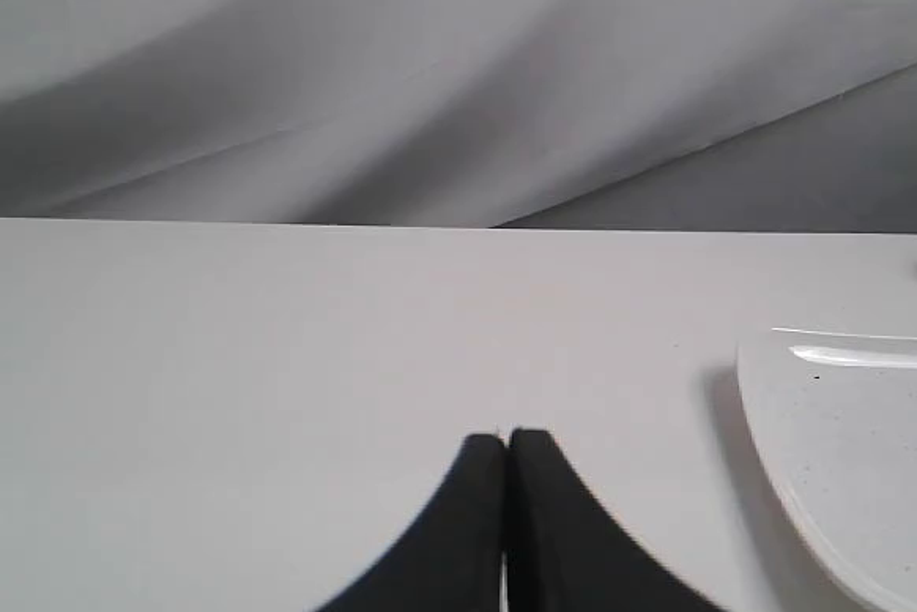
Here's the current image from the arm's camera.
Q: Measure the sideways offset of the plate at (x=821, y=489) from the jaws. Measure in mm. Number only. Use signs: + is right.
A: 148
Q: Quick check: fingertips to the plate at (x=821, y=489), along the approach axis, how far? Measure in mm. Number only.
A: 211
